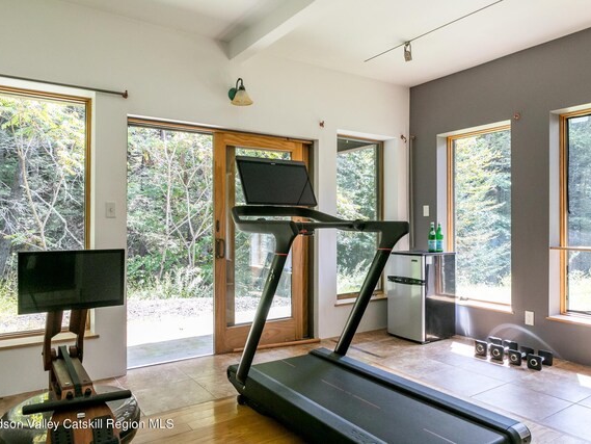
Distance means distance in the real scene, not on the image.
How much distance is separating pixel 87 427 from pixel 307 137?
3441 millimetres

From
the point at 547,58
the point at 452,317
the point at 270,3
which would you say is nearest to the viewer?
the point at 270,3

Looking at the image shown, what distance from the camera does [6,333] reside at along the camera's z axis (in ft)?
10.7

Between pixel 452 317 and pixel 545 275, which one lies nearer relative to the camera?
pixel 545 275

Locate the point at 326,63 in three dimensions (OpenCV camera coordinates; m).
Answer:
(0.32, -1.60, 4.43)

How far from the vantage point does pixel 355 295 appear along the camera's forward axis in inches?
193

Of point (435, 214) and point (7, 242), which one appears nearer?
point (7, 242)

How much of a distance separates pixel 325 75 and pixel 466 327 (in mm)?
3009

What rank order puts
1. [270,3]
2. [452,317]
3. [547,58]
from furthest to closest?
1. [452,317]
2. [547,58]
3. [270,3]

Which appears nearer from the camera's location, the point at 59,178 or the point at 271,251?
the point at 59,178

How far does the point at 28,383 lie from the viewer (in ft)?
10.2

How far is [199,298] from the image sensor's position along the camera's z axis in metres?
5.25

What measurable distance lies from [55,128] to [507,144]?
4.08 meters

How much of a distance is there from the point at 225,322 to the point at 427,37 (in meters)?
3.09

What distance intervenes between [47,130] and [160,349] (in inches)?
86.7

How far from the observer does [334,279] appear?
4.61 m

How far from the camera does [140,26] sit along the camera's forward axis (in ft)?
11.6

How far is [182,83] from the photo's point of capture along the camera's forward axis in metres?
3.72

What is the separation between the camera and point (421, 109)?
504cm

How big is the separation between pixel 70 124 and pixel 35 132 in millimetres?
244

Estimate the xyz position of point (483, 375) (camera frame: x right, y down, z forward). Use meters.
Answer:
(1.49, 1.22, 3.42)

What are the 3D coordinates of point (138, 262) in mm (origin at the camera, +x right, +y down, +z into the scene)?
(-1744, 452, 4939)

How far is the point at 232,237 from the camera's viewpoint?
4.04m
